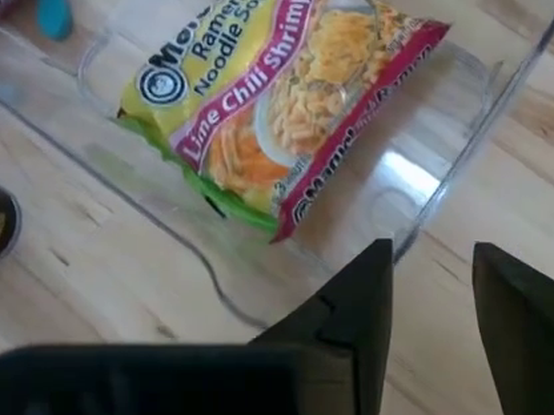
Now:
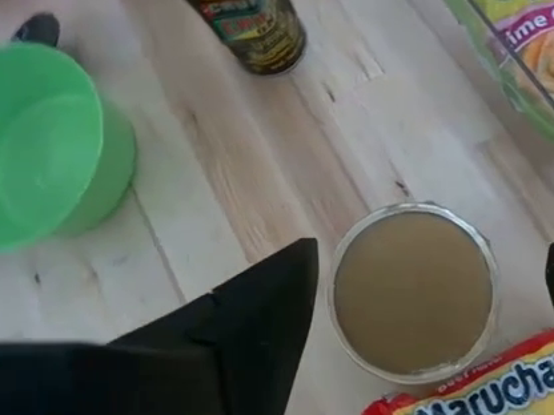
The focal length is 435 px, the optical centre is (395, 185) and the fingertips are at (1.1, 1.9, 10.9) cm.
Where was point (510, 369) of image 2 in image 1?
out of view
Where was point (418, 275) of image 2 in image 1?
out of view
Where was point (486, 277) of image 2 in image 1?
out of view
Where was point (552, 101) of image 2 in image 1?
[247, 201]
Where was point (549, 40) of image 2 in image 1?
[224, 135]
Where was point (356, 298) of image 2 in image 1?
out of view
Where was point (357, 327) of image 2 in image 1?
out of view
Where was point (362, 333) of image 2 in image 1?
out of view
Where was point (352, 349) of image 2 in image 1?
out of view
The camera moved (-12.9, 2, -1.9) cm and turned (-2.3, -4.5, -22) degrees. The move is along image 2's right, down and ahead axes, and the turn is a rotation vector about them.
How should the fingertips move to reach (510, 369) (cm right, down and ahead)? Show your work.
In image 1: out of view, so can't triangulate
Estimated depth ≈ 19.7 cm
Right of the camera = (x - centre x) × depth / focal length = (510 - 395) × 19.7 / 435 = 5.2 cm
Down from the camera = (y - centre y) × depth / focal length = (369 - 185) × 19.7 / 435 = 8.3 cm
Offset = (right, down, depth) - fingertips = (5.2, 8.3, 19.7) - (1.1, 1.9, 10.9) = (4.1, 6.4, 8.8) cm
Would the fingertips close on that exact spot? no
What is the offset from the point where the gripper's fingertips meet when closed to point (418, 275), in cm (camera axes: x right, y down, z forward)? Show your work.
In image 1: out of view, so can't triangulate
Estimated depth ≈ 14.4 cm
Right of the camera = (x - centre x) × depth / focal length = (418 - 395) × 14.4 / 435 = 0.8 cm
Down from the camera = (y - centre y) × depth / focal length = (275 - 185) × 14.4 / 435 = 3.0 cm
Offset = (right, down, depth) - fingertips = (0.8, 3.0, 14.4) - (1.1, 1.9, 10.9) = (-0.3, 1.1, 3.5) cm
Would the fingertips close on that exact spot? no
